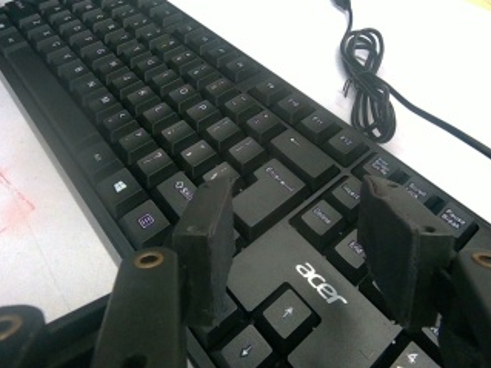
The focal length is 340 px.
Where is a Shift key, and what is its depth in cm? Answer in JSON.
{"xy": [276, 194], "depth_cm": 14.9}
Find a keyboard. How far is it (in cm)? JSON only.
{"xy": [162, 113], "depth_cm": 18.0}
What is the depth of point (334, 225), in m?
0.140
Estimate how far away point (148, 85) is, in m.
0.202
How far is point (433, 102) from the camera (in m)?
0.225
